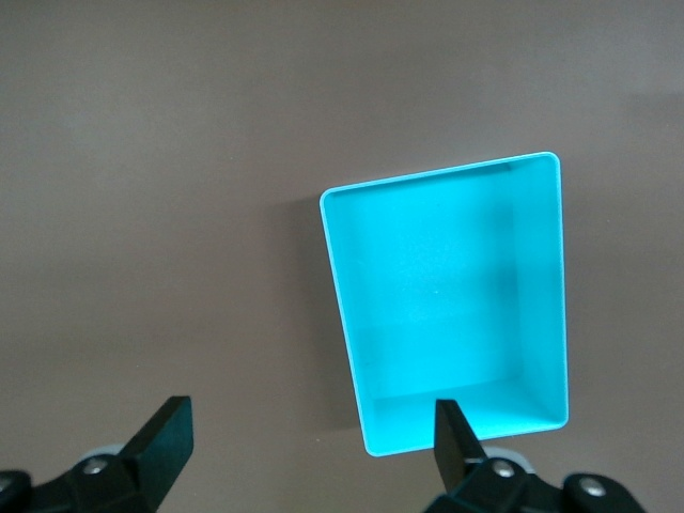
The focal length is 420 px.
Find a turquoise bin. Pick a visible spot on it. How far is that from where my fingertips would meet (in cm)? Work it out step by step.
Where the fingertips would meet: pixel (317, 408), depth ~ 16.4 cm
Turquoise bin: pixel (541, 279), depth ~ 48.2 cm
Forward = object depth - fingertip depth = 48.2 - 16.4 = 31.8 cm
Right of the fingertips ~ 24.1 cm
Down from the fingertips ~ -3.5 cm
Distance = sqrt(forward**2 + right**2 + down**2) = sqrt(31.8**2 + 24.1**2 + (-3.5)**2) = 40.1 cm
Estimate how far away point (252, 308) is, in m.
0.545
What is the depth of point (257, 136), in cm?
49.4
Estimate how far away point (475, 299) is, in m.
0.546
